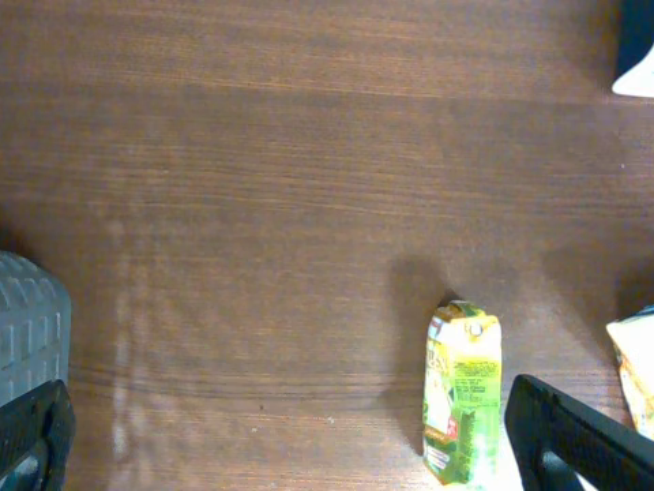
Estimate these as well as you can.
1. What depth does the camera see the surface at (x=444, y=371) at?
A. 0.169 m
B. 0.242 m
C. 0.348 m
C
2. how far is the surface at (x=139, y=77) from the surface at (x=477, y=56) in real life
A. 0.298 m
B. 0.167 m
A
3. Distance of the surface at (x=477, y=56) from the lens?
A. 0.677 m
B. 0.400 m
B
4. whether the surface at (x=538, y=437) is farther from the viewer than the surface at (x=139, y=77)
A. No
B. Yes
A
